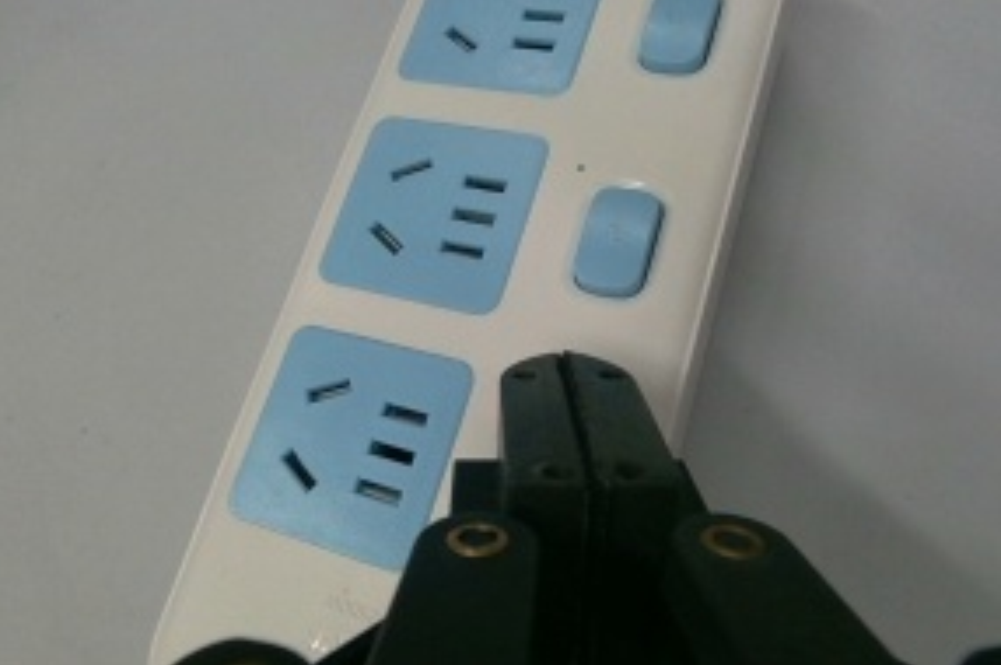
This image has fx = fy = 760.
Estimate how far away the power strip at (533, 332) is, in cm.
13.0
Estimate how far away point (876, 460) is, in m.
0.13
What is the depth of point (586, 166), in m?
0.13
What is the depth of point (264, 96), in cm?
19.2
